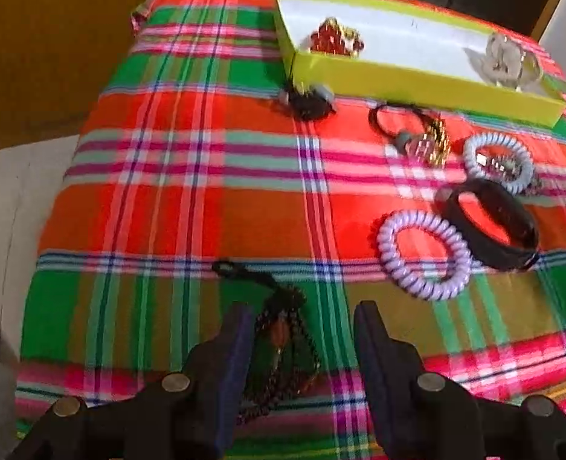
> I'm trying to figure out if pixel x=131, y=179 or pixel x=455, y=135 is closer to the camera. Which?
pixel x=131, y=179
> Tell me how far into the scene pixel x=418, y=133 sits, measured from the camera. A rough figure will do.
246 millimeters
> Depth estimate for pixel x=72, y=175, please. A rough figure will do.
183 millimeters
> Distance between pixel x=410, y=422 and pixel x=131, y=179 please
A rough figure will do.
173 millimeters
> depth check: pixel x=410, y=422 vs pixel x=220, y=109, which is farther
pixel x=220, y=109
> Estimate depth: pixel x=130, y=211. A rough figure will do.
176 millimeters
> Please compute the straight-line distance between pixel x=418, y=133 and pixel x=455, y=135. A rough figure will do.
33 millimeters
